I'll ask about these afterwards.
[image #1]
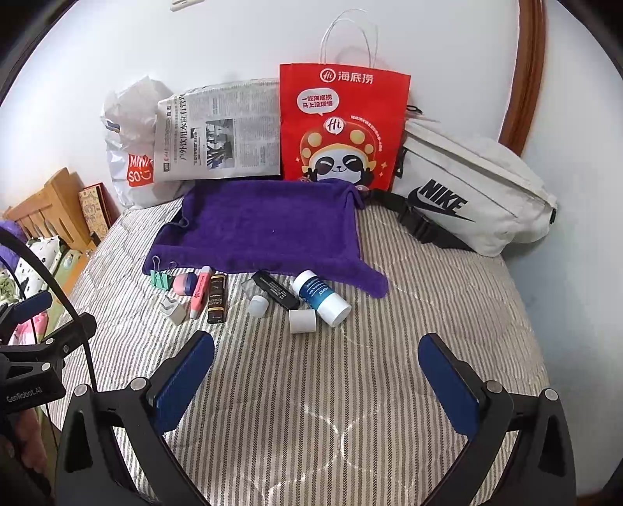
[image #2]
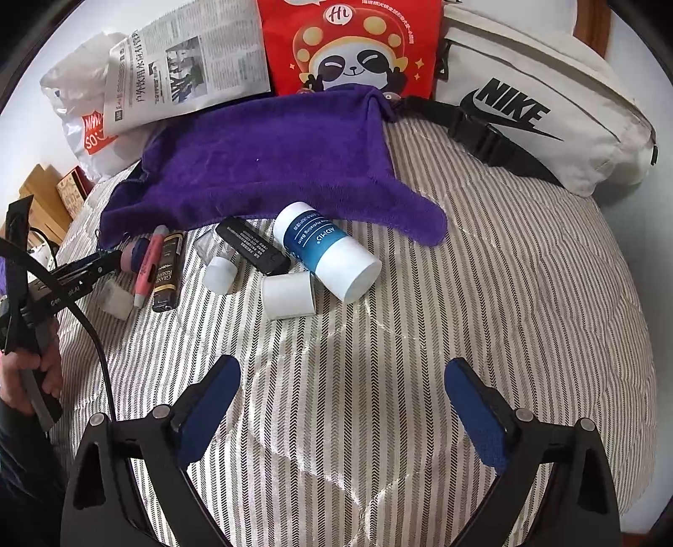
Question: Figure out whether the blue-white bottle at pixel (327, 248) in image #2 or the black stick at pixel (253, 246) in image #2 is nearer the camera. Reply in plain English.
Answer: Out of the black stick at pixel (253, 246) in image #2 and the blue-white bottle at pixel (327, 248) in image #2, closest to the camera is the blue-white bottle.

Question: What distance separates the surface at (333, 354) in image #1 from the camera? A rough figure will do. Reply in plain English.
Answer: Relative to the camera, the surface at (333, 354) in image #1 sits at a depth of 269 mm.

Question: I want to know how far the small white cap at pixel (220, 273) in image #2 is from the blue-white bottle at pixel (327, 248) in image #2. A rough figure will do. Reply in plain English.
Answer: In the real scene, the small white cap at pixel (220, 273) in image #2 and the blue-white bottle at pixel (327, 248) in image #2 are separated by 81 mm, point to point.

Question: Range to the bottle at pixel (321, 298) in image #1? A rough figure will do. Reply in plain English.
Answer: The bottle at pixel (321, 298) in image #1 has a depth from the camera of 282 mm.

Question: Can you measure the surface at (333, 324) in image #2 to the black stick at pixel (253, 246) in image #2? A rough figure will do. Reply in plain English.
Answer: The 3D distance between the surface at (333, 324) in image #2 and the black stick at pixel (253, 246) in image #2 comes to 85 mm.

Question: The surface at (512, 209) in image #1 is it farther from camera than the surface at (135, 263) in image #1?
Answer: nope

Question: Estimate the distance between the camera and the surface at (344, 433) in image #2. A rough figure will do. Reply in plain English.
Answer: The surface at (344, 433) in image #2 appears at a camera distance of 134 mm.

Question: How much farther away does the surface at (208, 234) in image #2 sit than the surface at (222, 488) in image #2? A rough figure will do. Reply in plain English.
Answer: Along the optical axis, the surface at (208, 234) in image #2 is offset behind the surface at (222, 488) in image #2 by 93 mm.

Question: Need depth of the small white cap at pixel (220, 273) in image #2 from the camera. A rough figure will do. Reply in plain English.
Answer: The small white cap at pixel (220, 273) in image #2 sits 171 mm from the camera.

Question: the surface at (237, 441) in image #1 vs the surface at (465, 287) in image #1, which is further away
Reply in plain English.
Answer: Of the surface at (237, 441) in image #1 and the surface at (465, 287) in image #1, the one farther from the camera is the surface at (465, 287) in image #1.

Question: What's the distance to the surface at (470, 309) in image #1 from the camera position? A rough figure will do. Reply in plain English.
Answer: The scene depth at the surface at (470, 309) in image #1 is 310 mm.

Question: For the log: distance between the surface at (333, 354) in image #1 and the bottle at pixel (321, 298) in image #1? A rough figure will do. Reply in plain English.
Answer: The direct distance between the surface at (333, 354) in image #1 and the bottle at pixel (321, 298) in image #1 works out to 69 mm.

